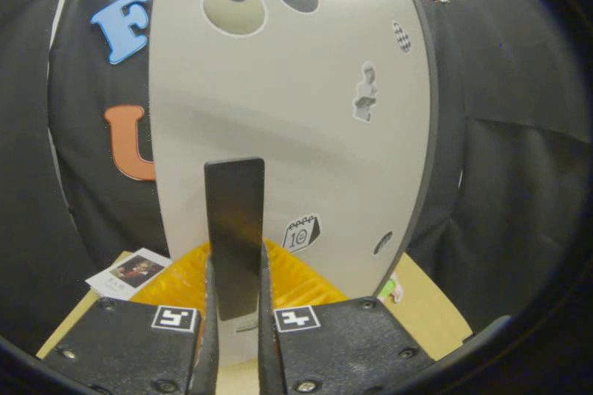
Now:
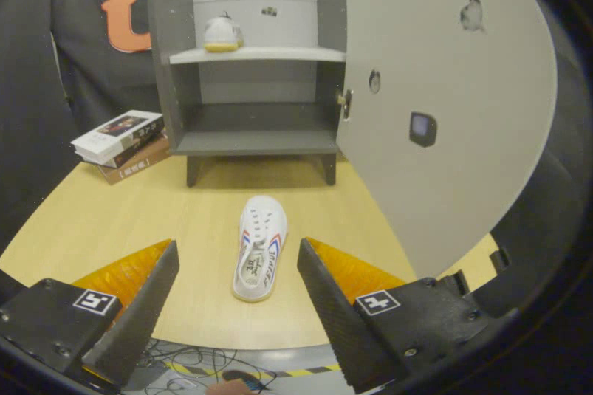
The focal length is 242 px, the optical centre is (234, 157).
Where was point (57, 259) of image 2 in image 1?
out of view
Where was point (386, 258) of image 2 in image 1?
out of view
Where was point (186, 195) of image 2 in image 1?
hidden
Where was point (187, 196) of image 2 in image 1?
hidden
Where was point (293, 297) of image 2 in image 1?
out of view
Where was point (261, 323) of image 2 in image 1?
out of view
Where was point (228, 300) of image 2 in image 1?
out of view
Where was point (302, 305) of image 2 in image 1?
out of view
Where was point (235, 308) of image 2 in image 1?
out of view
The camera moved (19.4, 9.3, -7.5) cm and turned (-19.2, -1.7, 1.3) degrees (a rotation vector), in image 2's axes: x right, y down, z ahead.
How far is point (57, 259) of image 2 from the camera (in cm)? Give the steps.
Same point in image 1: out of view, so can't triangulate
Depth ~ 23.5 cm
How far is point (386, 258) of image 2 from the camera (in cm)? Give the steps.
Same point in image 1: out of view, so can't triangulate
Depth ~ 23.0 cm
